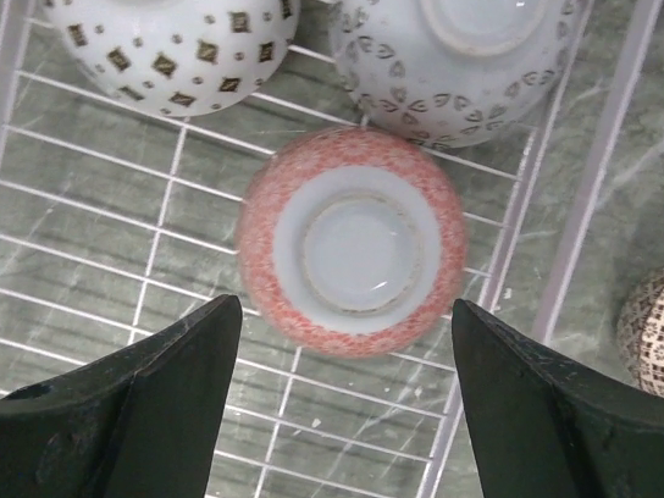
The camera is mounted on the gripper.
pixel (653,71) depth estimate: 28.2 cm
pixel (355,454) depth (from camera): 30.2 cm
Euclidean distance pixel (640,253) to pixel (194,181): 27.9 cm
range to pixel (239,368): 29.5 cm
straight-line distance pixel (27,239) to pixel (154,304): 8.3 cm
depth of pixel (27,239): 28.6 cm
